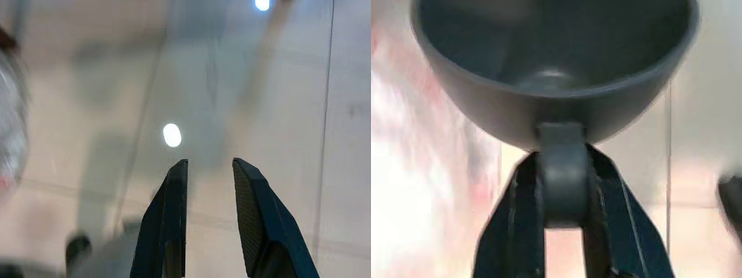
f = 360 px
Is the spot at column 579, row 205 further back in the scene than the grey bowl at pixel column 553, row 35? No.
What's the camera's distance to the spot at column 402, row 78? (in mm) 384 millimetres.
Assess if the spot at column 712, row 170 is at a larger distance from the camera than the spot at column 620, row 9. Yes.
